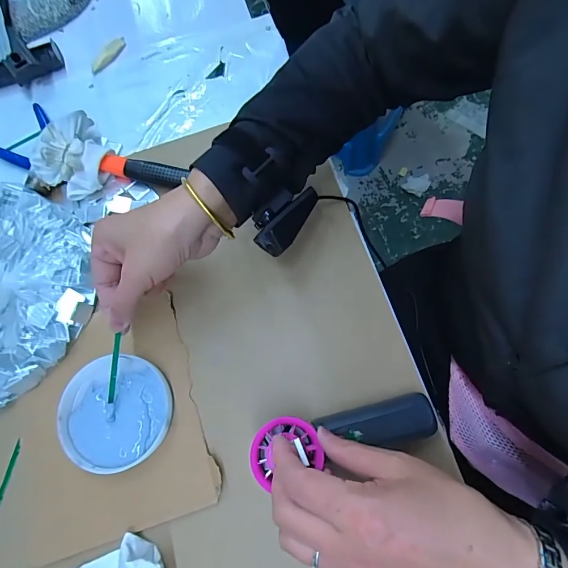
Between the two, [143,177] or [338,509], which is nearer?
[338,509]

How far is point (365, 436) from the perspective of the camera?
304mm

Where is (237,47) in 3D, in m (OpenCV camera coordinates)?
(-0.060, -0.309, 0.478)

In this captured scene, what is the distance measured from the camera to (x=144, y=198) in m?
0.412

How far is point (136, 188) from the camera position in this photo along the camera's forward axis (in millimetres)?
418

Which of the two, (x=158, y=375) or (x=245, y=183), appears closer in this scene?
(x=245, y=183)

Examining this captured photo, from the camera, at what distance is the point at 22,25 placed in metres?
0.496

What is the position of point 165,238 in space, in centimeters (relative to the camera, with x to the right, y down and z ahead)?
(-9.0, -3.4, 27.6)

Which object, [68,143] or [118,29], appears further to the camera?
[118,29]

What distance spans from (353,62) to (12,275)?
1.211ft

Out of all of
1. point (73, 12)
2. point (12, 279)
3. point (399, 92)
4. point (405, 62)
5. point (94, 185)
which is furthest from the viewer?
point (73, 12)

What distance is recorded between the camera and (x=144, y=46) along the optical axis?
48.7cm

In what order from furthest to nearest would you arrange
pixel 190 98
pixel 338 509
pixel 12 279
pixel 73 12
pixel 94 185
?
pixel 73 12, pixel 190 98, pixel 94 185, pixel 12 279, pixel 338 509

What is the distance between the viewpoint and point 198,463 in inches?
13.16

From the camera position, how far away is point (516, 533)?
8.09 inches

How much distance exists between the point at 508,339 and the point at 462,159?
3.796 feet

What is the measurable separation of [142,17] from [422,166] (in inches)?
37.92

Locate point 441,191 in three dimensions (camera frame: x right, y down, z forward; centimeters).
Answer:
(51.2, -30.0, 119.2)

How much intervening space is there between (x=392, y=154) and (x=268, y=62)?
848mm

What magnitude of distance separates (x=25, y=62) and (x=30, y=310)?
324 millimetres

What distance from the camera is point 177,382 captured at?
359mm

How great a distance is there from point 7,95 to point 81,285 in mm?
309

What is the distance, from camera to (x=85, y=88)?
0.474 metres
